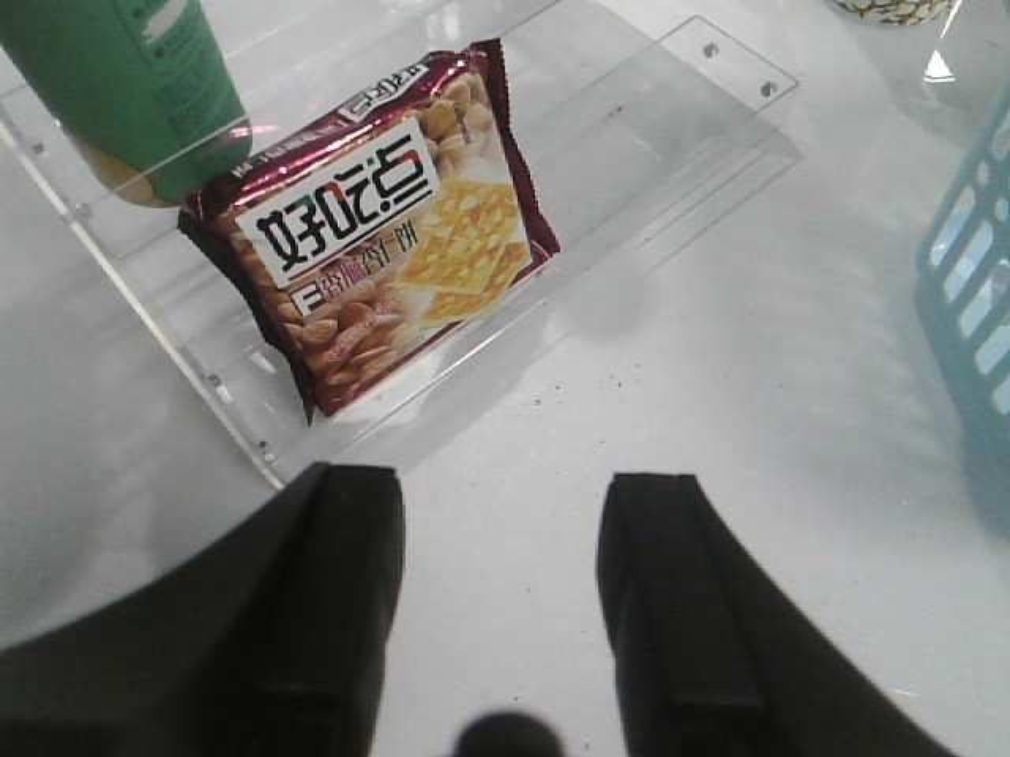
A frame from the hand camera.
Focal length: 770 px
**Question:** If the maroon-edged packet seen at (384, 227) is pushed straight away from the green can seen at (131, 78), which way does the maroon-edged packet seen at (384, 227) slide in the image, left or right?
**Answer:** Right.

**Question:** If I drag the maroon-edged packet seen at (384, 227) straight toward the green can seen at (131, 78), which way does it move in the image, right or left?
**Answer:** Left.

